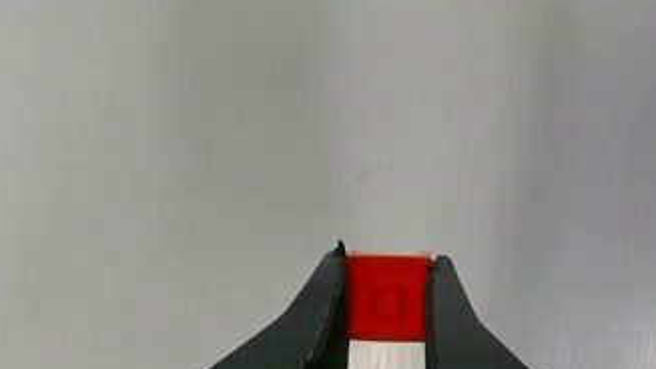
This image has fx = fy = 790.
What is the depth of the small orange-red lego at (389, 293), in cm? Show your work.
Real size ≈ 1.7 cm
Opposite edges: (389, 255), (389, 341)
Size in pixels = 341 - 255 = 86 px
Depth = focal length · real size / size in pixels = 790 · 1.7 / 86 = 15.6 cm
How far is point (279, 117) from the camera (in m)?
0.379
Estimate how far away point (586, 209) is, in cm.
36.3
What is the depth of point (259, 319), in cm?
37.2
